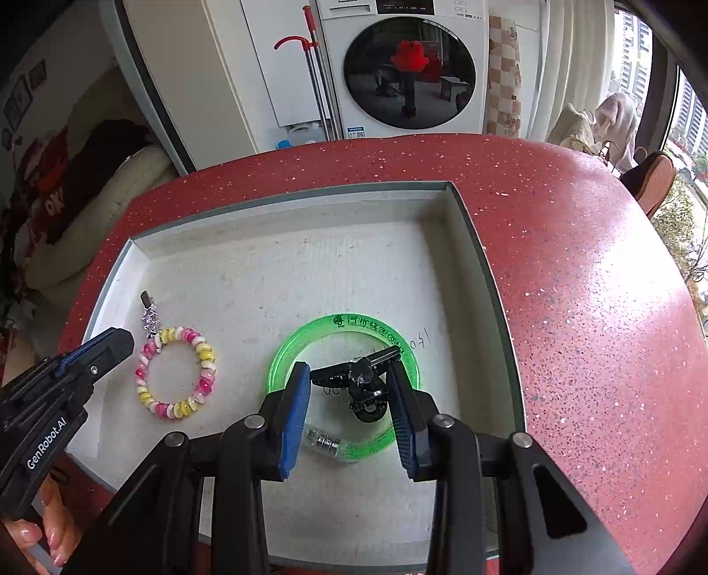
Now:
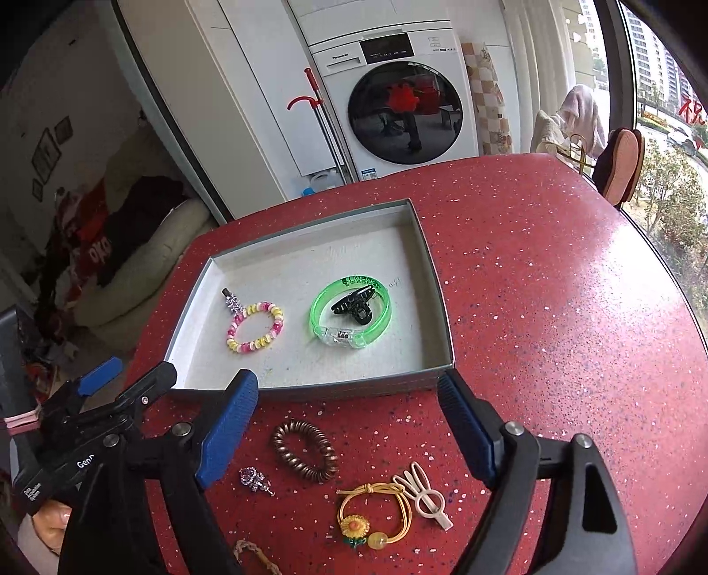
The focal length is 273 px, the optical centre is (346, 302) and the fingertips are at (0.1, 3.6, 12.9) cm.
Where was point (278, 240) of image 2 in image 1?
[231, 218]
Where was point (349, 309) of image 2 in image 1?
[346, 389]
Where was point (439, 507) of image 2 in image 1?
out of view
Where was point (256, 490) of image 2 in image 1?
out of view
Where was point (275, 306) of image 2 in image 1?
[204, 342]
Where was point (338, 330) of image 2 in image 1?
[319, 427]
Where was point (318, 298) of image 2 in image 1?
[287, 346]
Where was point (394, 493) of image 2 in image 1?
out of view
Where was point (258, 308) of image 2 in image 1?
[178, 336]
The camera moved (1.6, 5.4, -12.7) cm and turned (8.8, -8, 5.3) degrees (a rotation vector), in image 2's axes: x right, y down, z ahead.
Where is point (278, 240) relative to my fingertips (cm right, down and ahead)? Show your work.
Match in image 1: (231, 218)
Lens distortion: noticeable, but triangulation still works here
With the camera's turn undone = (231, 218) rotated by (-8.8, 8, -5.3) degrees = (272, 273)
Disparity in y = 273 − 240 = 33 px
Pixels from centre = 273 − 302 = -29 px
Depth = (focal length × move down − pixels from centre × move ahead) ÷ disparity = (273 × 5.4 − (-29) × (-12.7)) ÷ 33 = (1474.2 − 368.3) ÷ 33 = 1105.9 ÷ 33 = 33.5 cm
Right of the camera ≈ -8.8 cm
Down from the camera ≈ -7.8 cm
Offset = (right, down, depth) − fingertips = (-8.8, -7.8, 33.5) − (0.1, 3.6, 12.9) = (-8.9, -11.4, 20.6) cm
Between the fingers? no
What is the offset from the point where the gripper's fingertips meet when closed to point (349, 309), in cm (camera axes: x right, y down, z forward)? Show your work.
Match in image 1: (346, 389)
Lens distortion: small
With the camera's turn undone = (346, 389) rotated by (-8.8, 8, -5.3) degrees = (396, 437)
Disparity in y = 437 − 309 = 128 px
Pixels from centre = 437 − 302 = 135 px
Depth = (focal length × move down − pixels from centre × move ahead) ÷ disparity = (273 × 5.4 − 135 × (-12.7)) ÷ 128 = (1474.2 − (-1714.5)) ÷ 128 = 3188.7 ÷ 128 = 24.9 cm
Right of the camera = (x − centre x) × depth ÷ focal length = (349 − 346) × 24.9 ÷ 273 = 0.3 cm
Down from the camera = (y − centre y) × depth ÷ focal length = (309 − 302) × 24.9 ÷ 273 = 0.6 cm
Offset = (right, down, depth) − fingertips = (0.3, 0.6, 24.9) − (0.1, 3.6, 12.9) = (0.2, -3.0, 12.0) cm
Between the fingers? no
